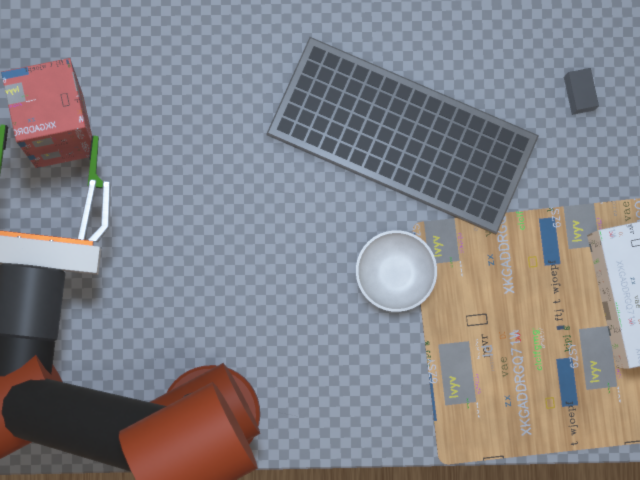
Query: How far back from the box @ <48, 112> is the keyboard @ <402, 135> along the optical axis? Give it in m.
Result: The keyboard @ <402, 135> sits 0.24 m further back.
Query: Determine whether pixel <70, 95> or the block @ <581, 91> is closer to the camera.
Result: pixel <70, 95>
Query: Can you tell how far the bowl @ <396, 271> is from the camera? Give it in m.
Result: Approximately 1.58 m.
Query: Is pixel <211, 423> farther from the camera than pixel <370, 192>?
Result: No.
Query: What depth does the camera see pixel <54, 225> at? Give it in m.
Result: Looks like 1.59 m.
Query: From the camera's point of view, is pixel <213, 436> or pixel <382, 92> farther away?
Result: Pixel <382, 92> is more distant.
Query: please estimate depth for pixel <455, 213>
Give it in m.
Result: About 1.57 m.
